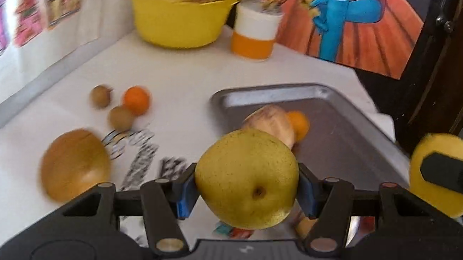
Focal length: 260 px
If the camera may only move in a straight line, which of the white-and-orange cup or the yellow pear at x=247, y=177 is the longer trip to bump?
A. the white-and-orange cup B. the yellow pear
A
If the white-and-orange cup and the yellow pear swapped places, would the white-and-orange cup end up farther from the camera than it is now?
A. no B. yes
A
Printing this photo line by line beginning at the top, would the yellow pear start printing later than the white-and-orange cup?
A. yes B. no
A
